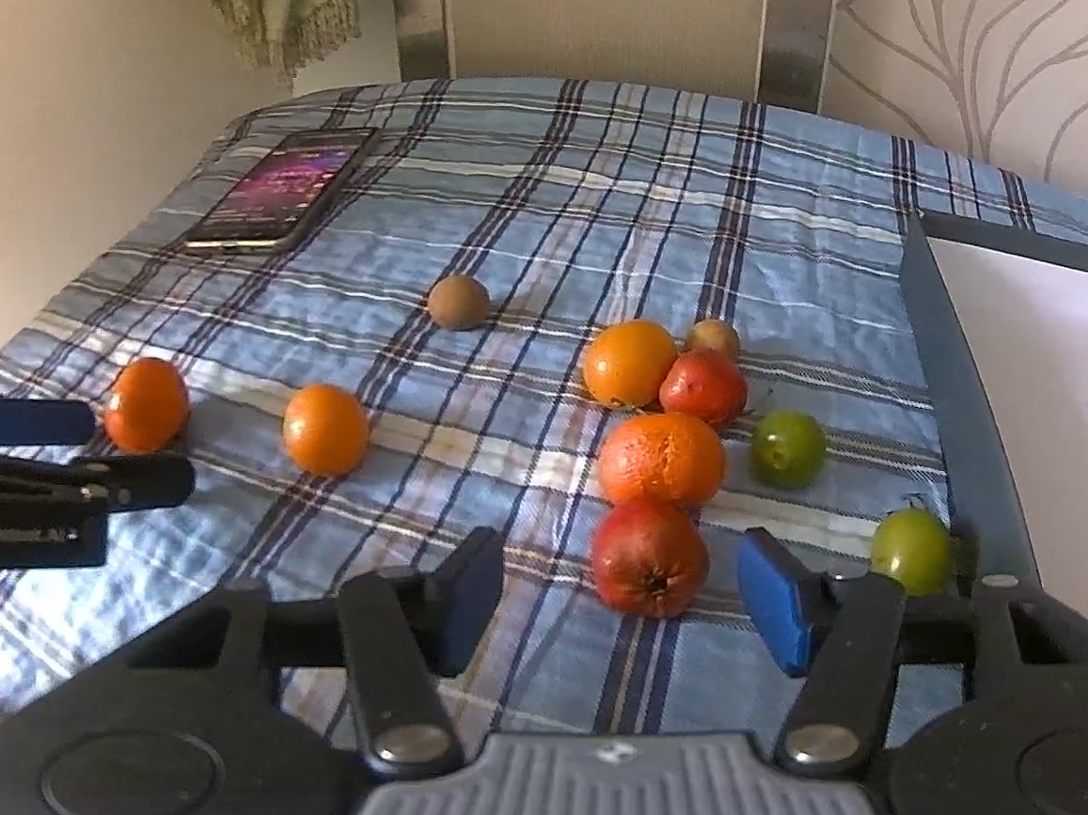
Euclidean the red fruit located at (647,547)–the orange located at (668,458) = 34 millimeters
the red fruit located at (647,547) est. width = 33 millimeters
the orange located at (668,458) z-depth = 209 millimeters
